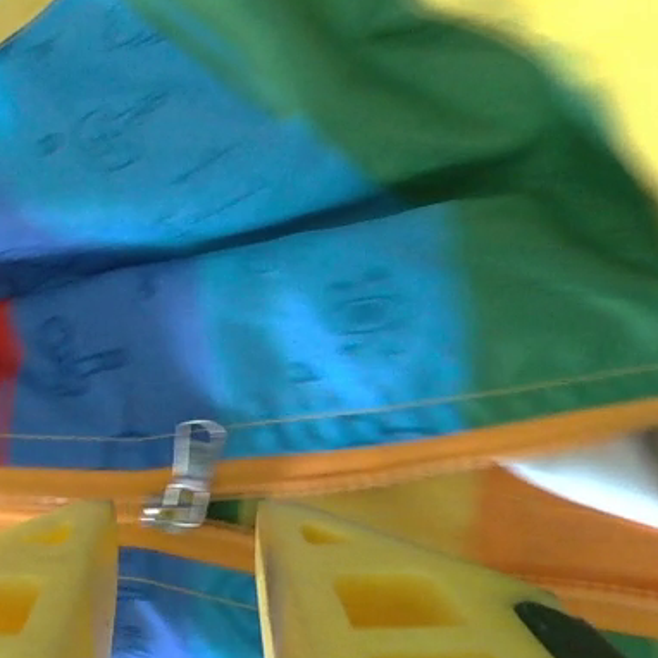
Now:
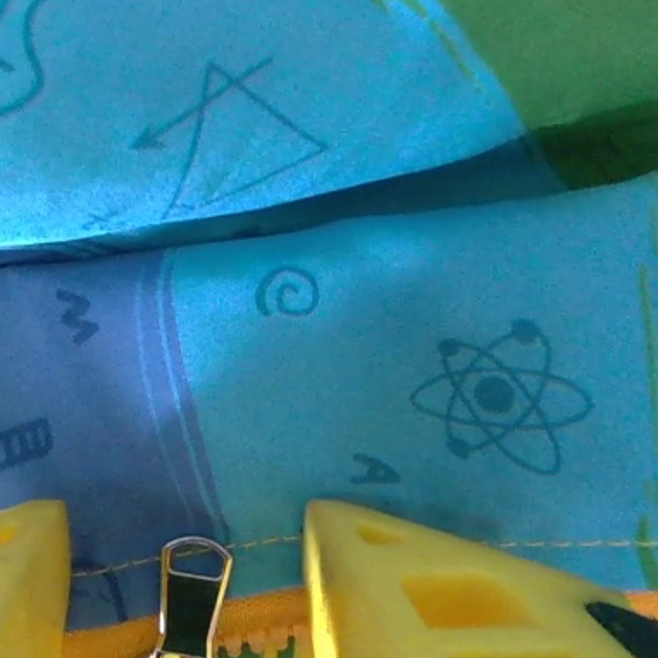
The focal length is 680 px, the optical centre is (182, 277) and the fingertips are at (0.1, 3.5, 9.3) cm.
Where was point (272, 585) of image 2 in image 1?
[251, 452]
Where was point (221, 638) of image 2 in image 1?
[217, 484]
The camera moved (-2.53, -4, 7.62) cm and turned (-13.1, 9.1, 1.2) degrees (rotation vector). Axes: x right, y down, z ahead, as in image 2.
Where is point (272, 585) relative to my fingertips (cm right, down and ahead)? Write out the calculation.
Match in image 1: (251, 452)
Lens distortion: small
With the camera's turn undone = (251, 452) rotated by (13.1, -9.1, -1.2) degrees = (144, 292)
Disparity in y = 292 − 585 = -293 px
Pixels from centre = 292 − 277 = 15 px
Depth = (focal length × move down − pixels from centre × move ahead) / disparity = (680 × (-4) − 15 × 7.62) / (-293) = (-2720 − 114.3) / (-293) = -2834.3 / (-293) = 9.7 cm
Right of the camera = (x − centre x) × depth / focal length = (272 − 182) × 9.7 / 680 = 1.3 cm
Down from the camera = (y − centre y) × depth / focal length = (585 − 277) × 9.7 / 680 = 4.4 cm
Offset = (right, down, depth) − fingertips = (1.3, 4.4, 9.7) − (0.1, 3.5, 9.3) = (1.2, 0.9, 0.4) cm
Between the fingers? yes
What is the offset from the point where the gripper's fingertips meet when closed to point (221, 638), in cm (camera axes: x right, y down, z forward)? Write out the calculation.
Match in image 1: (217, 484)
Lens distortion: small
With the camera's turn undone = (217, 484) rotated by (13.1, -9.1, -1.2) degrees = (112, 323)
Disparity in y = 323 − 638 = -315 px
Pixels from centre = 323 − 277 = 46 px
Depth = (focal length × move down − pixels from centre × move ahead) / disparity = (680 × (-4) − 46 × 7.62) / (-315) = (-2720 − 350.52) / (-315) = -3070.52 / (-315) = 9.7 cm
Right of the camera = (x − centre x) × depth / focal length = (221 − 182) × 9.7 / 680 = 0.6 cm
Down from the camera = (y − centre y) × depth / focal length = (638 − 277) × 9.7 / 680 = 5.1 cm
Offset = (right, down, depth) − fingertips = (0.6, 5.1, 9.7) − (0.1, 3.5, 9.3) = (0.5, 1.6, 0.4) cm
Between the fingers? maybe
